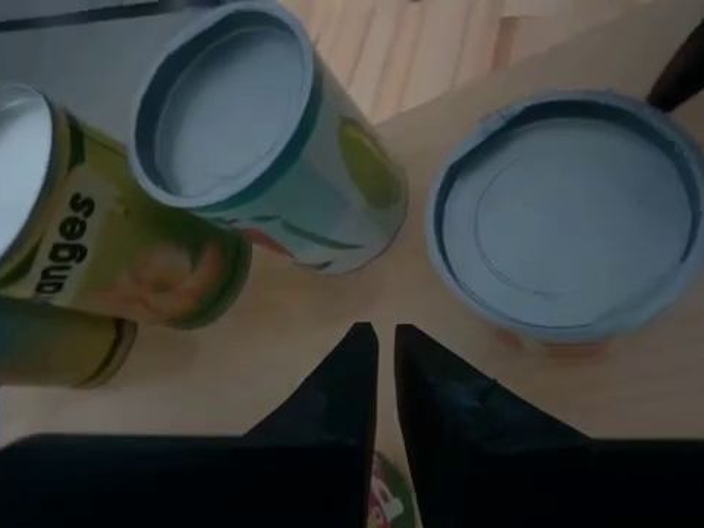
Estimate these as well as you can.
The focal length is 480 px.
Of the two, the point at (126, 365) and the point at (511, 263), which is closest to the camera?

The point at (511, 263).

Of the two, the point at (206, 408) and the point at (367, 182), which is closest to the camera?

The point at (367, 182).

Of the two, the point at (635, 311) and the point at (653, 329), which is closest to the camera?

The point at (635, 311).

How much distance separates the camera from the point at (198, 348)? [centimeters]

21.9 cm.

